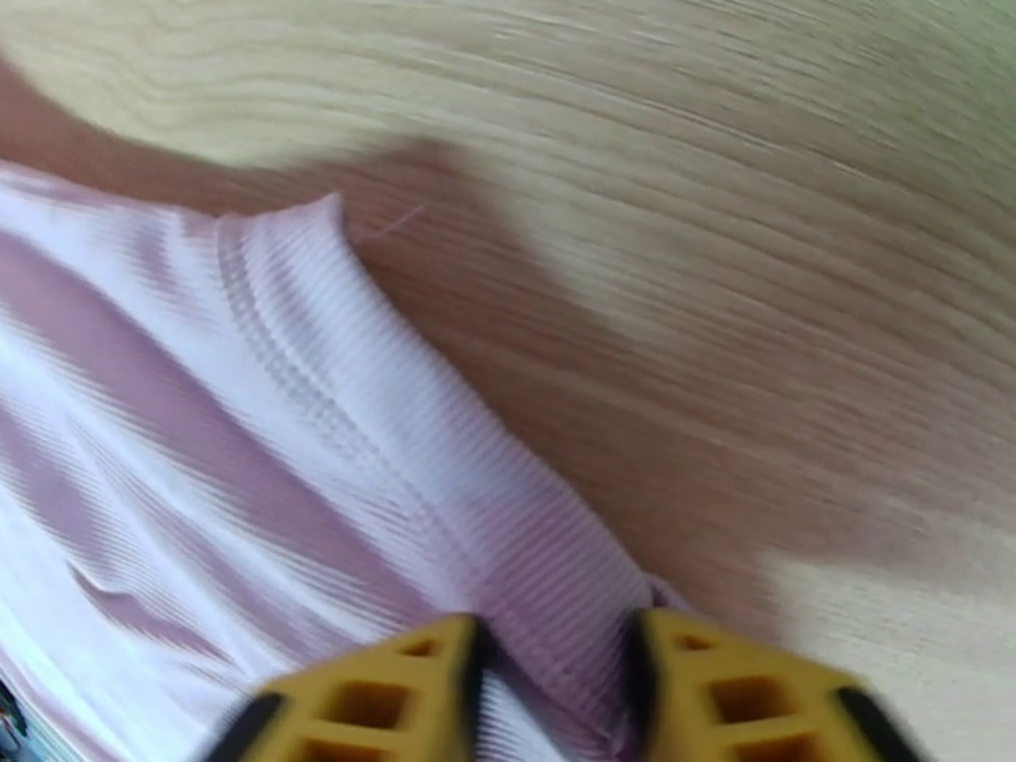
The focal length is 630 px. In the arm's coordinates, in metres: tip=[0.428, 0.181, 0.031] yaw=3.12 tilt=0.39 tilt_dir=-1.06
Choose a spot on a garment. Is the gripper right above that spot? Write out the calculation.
Garment: at (220, 476)
Spot straight below the gripper: (567, 638)
Error right in the image ≈ -0.074 m
Error up in the image ≈ 0.016 m
Image right, in the arm's axes = (cos(yaw), sin(yaw)) = (cos(3.12), sin(3.12)) = (-1.000, 0.022)
Image up, in the arm's axes = (-sin(yaw), cos(yaw)) = (-0.022, -1.000)
Move = error right × image right + error up × image up = -0.074 × (-1.000, 0.022) + 0.016 × (-0.022, -1.000) = (0.074, -0.018) m
Goal = tip + move = (0.428, 0.181) + (0.074, -0.018) = (0.502, 0.163) m
Distance to move = √(0.074² + (-0.018)²) = 0.076 m
Lined up (within 0.02 m)? 0.076 ≥ 0.02, so no
